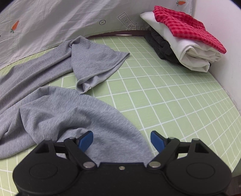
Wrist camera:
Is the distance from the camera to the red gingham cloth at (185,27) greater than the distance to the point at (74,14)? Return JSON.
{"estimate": false}
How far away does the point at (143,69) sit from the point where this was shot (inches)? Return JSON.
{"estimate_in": 12.6}
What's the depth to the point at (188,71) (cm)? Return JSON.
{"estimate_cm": 36.0}
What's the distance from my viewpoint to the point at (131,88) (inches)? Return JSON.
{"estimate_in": 10.3}
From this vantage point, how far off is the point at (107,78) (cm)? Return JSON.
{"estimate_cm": 27.5}
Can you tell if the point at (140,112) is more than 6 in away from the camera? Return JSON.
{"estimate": true}
